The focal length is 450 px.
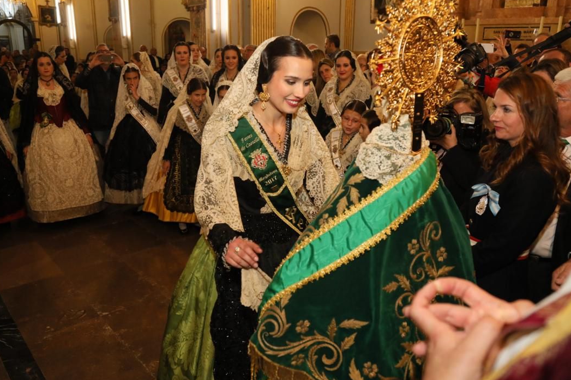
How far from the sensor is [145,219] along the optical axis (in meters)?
5.35

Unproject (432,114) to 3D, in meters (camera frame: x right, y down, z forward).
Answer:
(0.38, -0.20, 1.17)

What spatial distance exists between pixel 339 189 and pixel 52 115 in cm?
458

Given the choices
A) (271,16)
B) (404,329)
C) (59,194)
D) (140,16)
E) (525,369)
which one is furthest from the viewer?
(140,16)

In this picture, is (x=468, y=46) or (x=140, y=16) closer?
(x=468, y=46)

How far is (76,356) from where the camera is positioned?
286 cm

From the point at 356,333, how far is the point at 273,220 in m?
0.92

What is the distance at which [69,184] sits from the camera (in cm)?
498

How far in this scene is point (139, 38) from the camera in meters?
14.8

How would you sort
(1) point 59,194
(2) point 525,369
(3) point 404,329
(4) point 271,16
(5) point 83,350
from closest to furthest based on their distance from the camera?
1. (2) point 525,369
2. (3) point 404,329
3. (5) point 83,350
4. (1) point 59,194
5. (4) point 271,16

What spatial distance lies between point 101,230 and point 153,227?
0.54 meters

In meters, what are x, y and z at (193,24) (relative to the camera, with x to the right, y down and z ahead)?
(-2.51, -4.54, 12.41)

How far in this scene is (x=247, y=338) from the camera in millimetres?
1897

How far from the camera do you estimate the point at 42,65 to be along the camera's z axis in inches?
182

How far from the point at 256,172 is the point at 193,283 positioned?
1.90 ft

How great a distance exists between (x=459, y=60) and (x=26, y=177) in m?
4.86

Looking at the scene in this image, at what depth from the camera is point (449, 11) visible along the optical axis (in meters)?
1.12

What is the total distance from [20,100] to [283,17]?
7.46 m

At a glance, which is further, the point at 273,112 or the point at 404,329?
the point at 273,112

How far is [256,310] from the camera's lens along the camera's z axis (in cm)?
179

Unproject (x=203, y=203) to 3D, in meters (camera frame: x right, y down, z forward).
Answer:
(-0.33, 0.05, 1.84)

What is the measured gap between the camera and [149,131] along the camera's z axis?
17.5 feet
